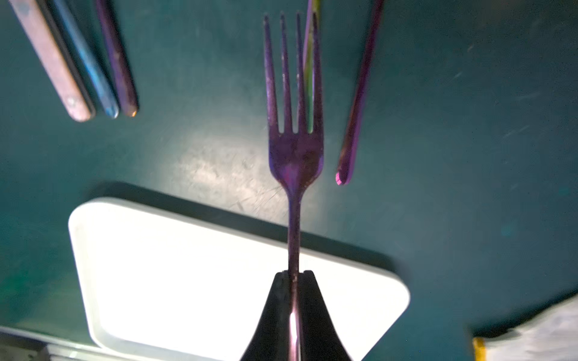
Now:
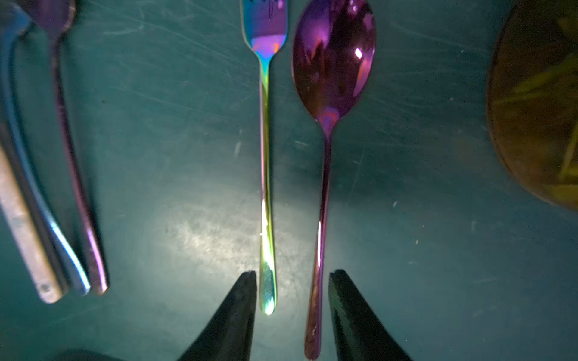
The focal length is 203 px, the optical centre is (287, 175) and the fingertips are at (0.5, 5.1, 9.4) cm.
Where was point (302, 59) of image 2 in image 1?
out of view
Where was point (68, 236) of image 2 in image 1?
[88, 46]
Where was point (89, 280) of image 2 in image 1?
[118, 100]
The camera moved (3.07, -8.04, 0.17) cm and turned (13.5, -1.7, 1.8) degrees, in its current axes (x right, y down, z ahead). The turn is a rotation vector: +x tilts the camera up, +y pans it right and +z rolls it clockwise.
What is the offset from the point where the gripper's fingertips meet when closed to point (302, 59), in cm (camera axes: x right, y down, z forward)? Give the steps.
In image 1: out of view, so can't triangulate
Estimated depth: about 10.5 cm
Right of the camera: about 0.8 cm
Down from the camera: about -5.6 cm
Offset = (right, down, depth) - fingertips = (0.8, -5.6, 10.5) - (0.5, 5.1, 9.4) = (0.3, -10.7, 1.1) cm
Between the fingers? no
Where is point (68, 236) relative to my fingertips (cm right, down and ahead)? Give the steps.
In image 1: (88, 46)
Lens distortion: small
With the camera's turn undone = (88, 46) rotated by (-13.5, 1.7, -1.8) degrees = (116, 113)
Disparity in y = 113 - 236 = -123 px
Pixels from centre = 113 - 175 = -62 px
Depth = (focal length * move down - pixels from centre * move ahead) / disparity = (203 * (-8.04) - (-62) * 0.17) / (-123) = (-1632.12 - (-10.54)) / (-123) = -1621.58 / (-123) = 13.2 cm
Right of the camera: about -14.3 cm
Down from the camera: about 3.8 cm
Offset = (right, down, depth) - fingertips = (-14.3, 3.8, 13.2) - (0.5, 5.1, 9.4) = (-14.8, -1.3, 3.8) cm
Between the fingers? no
